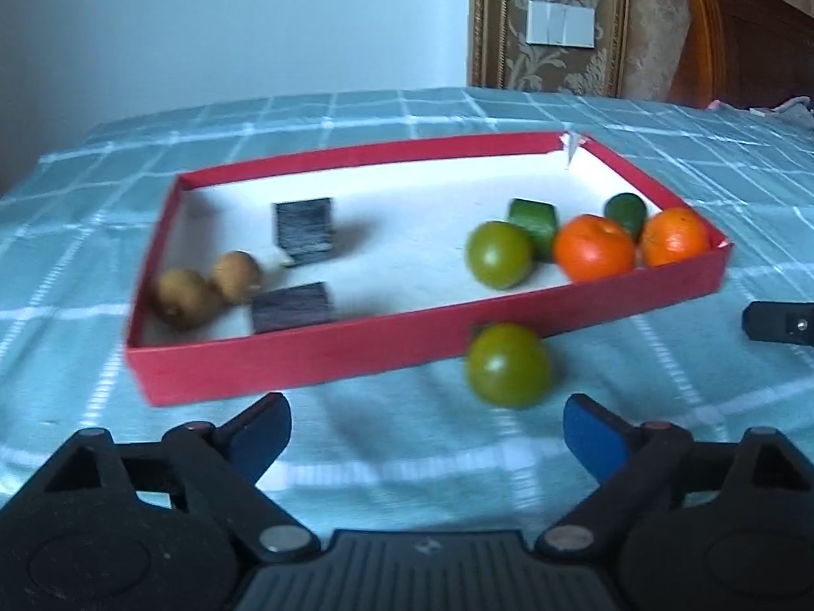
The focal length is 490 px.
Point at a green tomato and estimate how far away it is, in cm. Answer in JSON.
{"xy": [505, 364], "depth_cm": 17.0}
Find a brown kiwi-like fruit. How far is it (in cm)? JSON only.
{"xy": [238, 272], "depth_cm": 21.7}
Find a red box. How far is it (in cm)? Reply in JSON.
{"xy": [407, 202], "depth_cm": 32.1}
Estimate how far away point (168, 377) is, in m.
0.16
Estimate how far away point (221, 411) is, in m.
0.17
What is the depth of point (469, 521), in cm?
14.3
